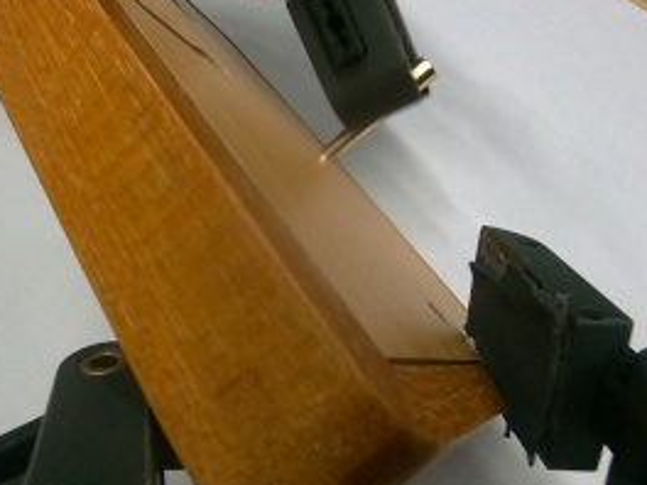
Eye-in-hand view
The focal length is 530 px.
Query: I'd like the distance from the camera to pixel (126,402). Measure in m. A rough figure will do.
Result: 0.06
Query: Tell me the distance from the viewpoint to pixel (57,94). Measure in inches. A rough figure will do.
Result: 3
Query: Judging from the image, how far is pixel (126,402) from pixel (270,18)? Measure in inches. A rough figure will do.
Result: 9
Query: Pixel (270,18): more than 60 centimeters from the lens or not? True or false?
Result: false
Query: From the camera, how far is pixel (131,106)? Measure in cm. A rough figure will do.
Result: 6
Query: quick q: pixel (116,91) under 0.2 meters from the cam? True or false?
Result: true
